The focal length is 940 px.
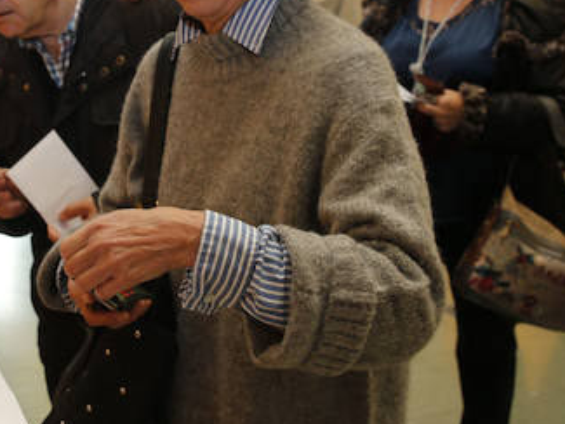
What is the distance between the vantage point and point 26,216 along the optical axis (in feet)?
7.23

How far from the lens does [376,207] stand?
3.89 feet

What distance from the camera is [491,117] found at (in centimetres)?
263

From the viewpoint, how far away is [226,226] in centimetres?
112

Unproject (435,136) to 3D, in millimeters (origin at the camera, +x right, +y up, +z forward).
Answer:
(412, 216, 2731)

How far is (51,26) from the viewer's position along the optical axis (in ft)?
7.19

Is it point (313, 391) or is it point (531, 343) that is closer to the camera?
point (313, 391)

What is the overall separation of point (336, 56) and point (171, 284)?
45 centimetres

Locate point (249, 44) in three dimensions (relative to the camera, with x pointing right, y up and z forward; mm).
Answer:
(-45, 235, 1323)

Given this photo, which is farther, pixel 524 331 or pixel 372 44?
pixel 524 331

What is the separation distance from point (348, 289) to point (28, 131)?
51.4 inches

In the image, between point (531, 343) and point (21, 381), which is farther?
point (531, 343)

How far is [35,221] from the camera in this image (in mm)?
2224

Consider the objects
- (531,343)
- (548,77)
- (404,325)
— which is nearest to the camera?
(404,325)

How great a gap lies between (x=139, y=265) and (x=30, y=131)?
1.21 m

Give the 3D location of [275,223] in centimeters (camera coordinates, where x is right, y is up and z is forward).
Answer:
(-1, -1, 132)

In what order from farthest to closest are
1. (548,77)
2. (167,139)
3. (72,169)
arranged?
(548,77) → (72,169) → (167,139)

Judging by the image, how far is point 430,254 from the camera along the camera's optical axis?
1.24m

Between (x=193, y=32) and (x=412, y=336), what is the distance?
559mm

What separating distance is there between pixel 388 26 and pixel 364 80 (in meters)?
1.76

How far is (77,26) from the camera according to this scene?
221 centimetres

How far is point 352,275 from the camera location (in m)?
1.14

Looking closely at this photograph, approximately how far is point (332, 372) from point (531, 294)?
1571 millimetres
